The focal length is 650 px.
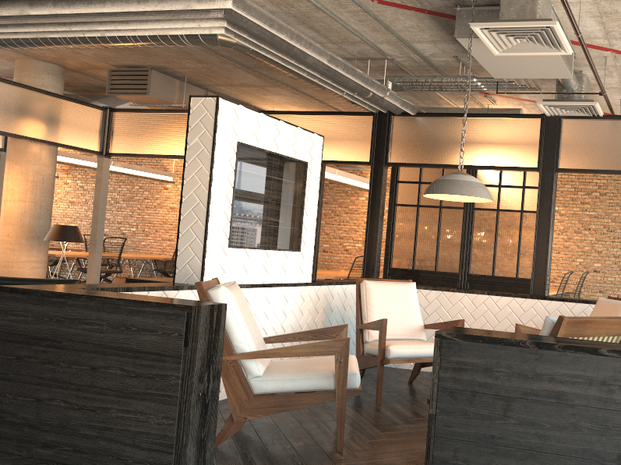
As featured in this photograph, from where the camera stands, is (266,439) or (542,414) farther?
(266,439)

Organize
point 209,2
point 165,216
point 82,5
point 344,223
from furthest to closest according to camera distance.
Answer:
point 165,216, point 344,223, point 82,5, point 209,2

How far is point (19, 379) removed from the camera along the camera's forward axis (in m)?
3.80

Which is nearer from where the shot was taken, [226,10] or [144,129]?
[226,10]

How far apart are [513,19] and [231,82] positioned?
5063mm

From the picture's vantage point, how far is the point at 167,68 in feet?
28.0

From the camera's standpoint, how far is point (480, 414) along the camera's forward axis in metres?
2.53

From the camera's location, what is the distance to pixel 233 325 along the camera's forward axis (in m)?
3.87

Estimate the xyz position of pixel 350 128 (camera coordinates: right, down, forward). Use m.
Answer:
(0.46, -1.20, 7.77)

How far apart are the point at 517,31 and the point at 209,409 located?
3008 mm

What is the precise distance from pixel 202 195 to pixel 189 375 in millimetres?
1783

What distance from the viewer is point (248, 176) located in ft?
16.8

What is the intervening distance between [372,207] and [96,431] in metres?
4.52

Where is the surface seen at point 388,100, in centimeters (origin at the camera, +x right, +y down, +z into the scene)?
(78, -136, 682)

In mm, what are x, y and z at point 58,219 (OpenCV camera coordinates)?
(-5355, -279, 17002)

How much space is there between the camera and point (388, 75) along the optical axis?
6.75 meters

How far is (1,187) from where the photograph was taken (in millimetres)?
10444

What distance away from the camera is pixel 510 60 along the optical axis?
5.35 metres

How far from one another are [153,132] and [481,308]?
513 cm

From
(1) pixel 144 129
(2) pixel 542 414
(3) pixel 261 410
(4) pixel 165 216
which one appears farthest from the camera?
(4) pixel 165 216

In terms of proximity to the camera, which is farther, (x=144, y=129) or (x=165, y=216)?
(x=165, y=216)

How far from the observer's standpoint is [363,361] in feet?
17.4

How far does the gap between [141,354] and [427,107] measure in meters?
6.07
